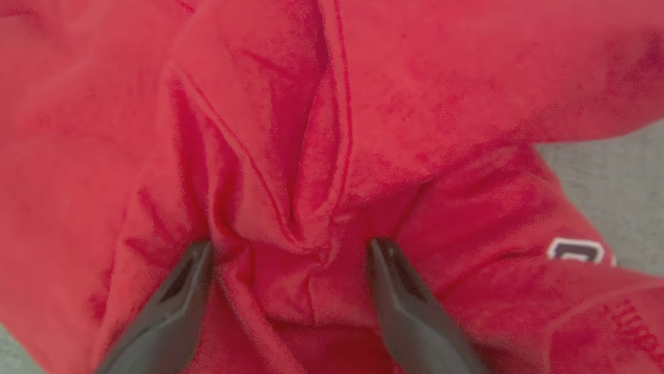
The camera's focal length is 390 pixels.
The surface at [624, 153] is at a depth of 13.5 centimeters.
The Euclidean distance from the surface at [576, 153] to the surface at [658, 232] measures 3.3 centimeters.
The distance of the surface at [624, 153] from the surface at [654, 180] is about 1.2 centimeters.
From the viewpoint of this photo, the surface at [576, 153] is 13.4 centimeters away.
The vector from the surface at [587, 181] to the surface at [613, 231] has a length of 1.7 centimeters.
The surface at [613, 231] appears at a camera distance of 12.3 centimeters.
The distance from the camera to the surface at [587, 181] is 12.9 centimeters.
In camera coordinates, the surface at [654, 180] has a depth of 13.2 centimeters.
